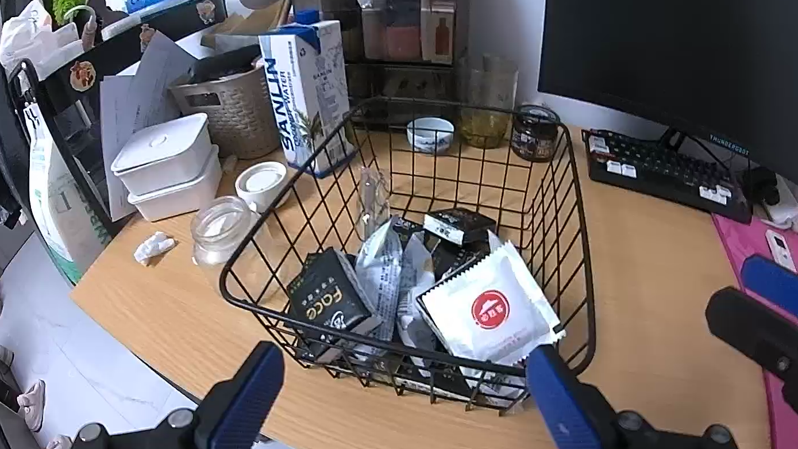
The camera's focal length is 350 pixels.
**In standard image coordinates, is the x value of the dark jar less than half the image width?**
No

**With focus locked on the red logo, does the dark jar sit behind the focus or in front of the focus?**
Behind the focus

